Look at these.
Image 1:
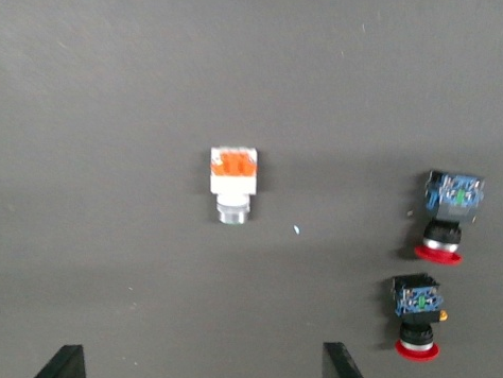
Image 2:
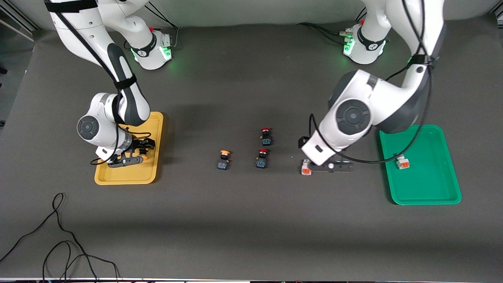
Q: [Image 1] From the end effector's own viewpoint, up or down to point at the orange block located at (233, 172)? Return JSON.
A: {"answer": "up"}
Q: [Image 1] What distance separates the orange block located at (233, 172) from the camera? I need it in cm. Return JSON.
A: {"answer_cm": 33.5}
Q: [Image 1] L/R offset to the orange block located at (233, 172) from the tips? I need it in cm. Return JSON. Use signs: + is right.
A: {"right_cm": 1.2}
